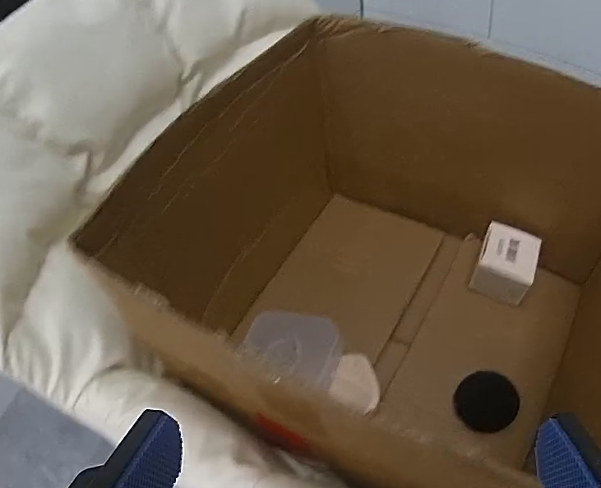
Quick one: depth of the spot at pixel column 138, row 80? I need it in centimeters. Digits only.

44.2

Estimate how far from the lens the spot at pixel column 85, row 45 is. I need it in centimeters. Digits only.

39.7

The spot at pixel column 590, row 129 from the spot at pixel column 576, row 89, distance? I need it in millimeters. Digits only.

33

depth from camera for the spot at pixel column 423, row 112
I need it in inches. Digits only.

15.9

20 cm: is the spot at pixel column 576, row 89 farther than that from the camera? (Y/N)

Y

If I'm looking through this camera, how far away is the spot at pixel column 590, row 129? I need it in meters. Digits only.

0.320

